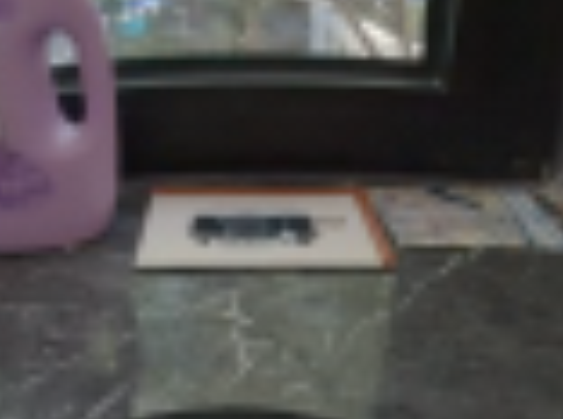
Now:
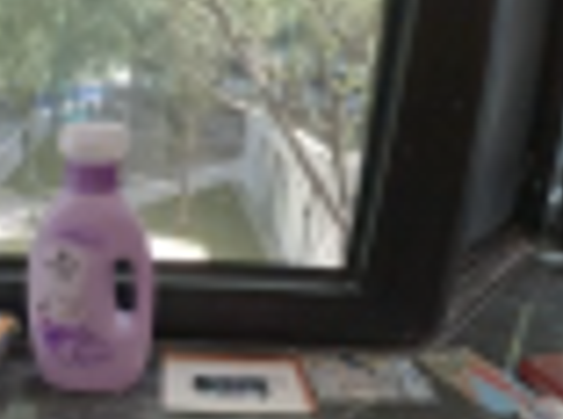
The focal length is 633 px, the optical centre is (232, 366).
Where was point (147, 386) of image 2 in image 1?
[121, 236]
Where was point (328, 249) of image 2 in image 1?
[397, 36]
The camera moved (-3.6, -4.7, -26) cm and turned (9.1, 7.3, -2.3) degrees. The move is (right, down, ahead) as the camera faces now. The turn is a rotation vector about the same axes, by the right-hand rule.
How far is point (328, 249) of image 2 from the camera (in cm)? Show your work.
In image 1: (397, 36)
Lens distortion: too large to triangulate
Estimated depth ≈ 78.1 cm
